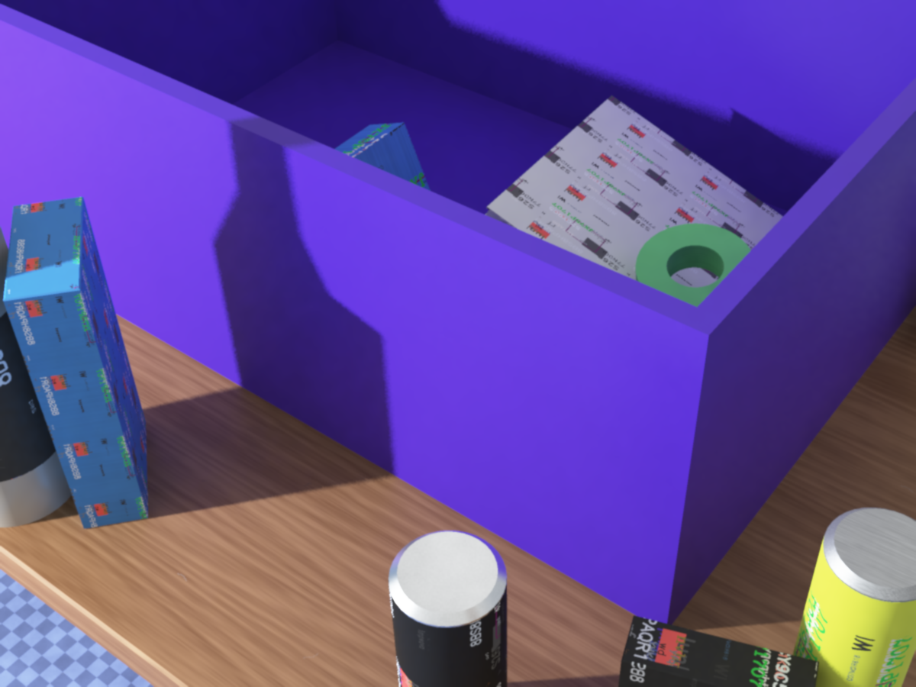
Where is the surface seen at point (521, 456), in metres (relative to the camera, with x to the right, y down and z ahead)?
(0.035, 0.061, 0.684)

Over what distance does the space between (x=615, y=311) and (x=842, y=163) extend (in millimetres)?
158

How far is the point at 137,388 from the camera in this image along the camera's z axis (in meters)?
0.847

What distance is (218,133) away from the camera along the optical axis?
69.4 centimetres

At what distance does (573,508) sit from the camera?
2.235 feet

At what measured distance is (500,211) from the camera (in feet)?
2.378

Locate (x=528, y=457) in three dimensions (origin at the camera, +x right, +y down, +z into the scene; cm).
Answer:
(3.8, 6.2, 68.1)

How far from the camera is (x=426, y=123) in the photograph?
1.075m

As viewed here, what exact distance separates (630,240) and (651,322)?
0.213m

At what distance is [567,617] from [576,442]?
11.6 cm

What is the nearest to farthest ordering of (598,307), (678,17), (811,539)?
1. (598,307)
2. (811,539)
3. (678,17)

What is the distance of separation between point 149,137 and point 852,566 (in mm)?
458

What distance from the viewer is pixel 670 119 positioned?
99.1 centimetres

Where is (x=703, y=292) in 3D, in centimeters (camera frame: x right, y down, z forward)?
(13.6, -2.8, 69.6)

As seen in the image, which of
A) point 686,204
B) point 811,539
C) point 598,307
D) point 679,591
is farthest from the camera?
point 686,204

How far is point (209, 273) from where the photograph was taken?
0.787 meters

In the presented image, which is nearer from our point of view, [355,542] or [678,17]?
[355,542]

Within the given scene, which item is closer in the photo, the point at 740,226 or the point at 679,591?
the point at 679,591

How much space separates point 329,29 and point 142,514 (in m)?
0.575

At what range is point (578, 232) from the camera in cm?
74.7

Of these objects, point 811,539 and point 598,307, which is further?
point 811,539

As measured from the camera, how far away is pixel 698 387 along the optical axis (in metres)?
0.567

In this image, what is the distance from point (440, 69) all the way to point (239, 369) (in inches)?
16.12
